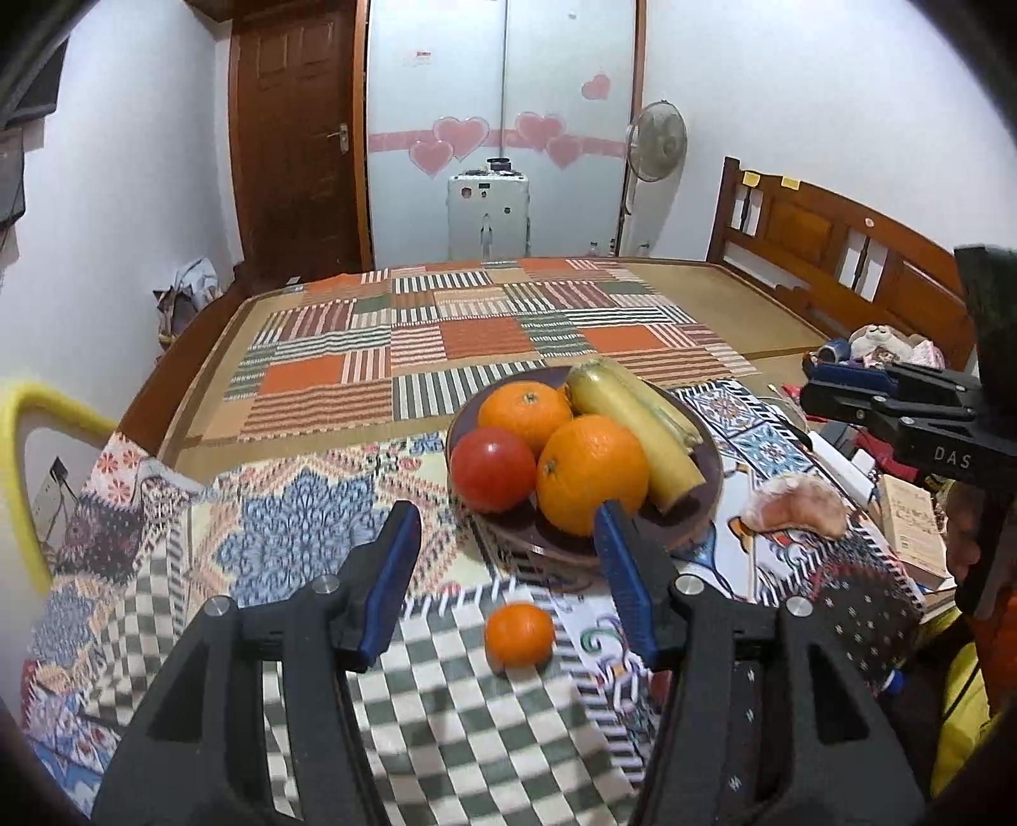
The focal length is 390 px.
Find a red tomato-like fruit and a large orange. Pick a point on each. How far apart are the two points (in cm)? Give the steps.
Red tomato-like fruit: at (493, 469), depth ≈ 20.4 cm
Large orange: at (592, 474), depth ≈ 18.9 cm
Offset in the image plane ≈ 4.9 cm
Depth offset = 20.4 − 18.9 = 1.5 cm
Total distance = √(offset in the image plane² + depth offset²) = √(4.9² + 1.5²) = 5.1 cm
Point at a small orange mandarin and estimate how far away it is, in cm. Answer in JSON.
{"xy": [520, 636], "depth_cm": 15.8}
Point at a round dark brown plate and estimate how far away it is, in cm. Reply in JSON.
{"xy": [712, 458], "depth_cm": 25.6}
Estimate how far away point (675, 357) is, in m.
0.806
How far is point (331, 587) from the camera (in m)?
0.075
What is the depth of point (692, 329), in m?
0.938
